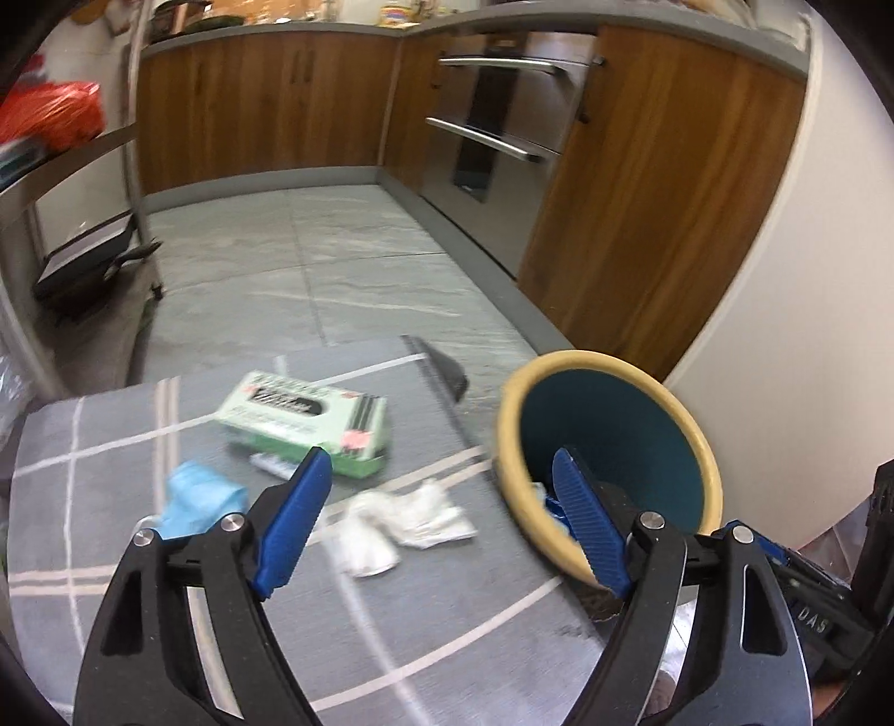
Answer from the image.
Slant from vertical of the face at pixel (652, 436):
8°
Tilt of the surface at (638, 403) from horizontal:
79°
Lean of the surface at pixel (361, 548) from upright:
75°
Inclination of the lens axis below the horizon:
44°
